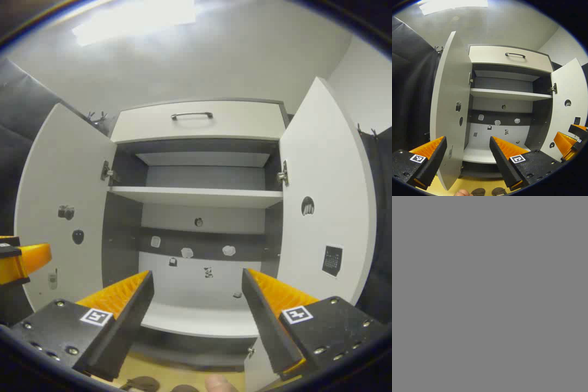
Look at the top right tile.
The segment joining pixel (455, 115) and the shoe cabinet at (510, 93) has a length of 10.0 inches.
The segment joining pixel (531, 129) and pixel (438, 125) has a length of 25.4 inches.
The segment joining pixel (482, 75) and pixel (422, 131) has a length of 29.0 inches.
